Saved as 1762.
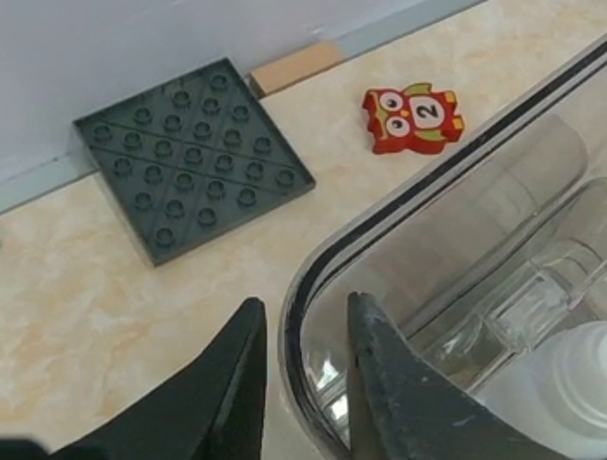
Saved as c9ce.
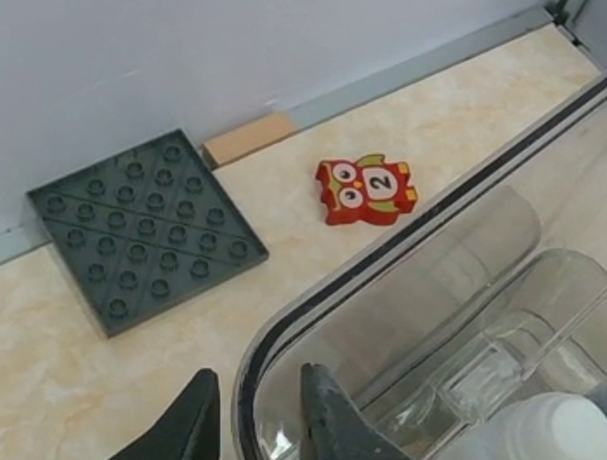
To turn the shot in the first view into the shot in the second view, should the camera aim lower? no
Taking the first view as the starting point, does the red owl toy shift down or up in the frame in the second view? down
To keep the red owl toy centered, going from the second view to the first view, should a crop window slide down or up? up
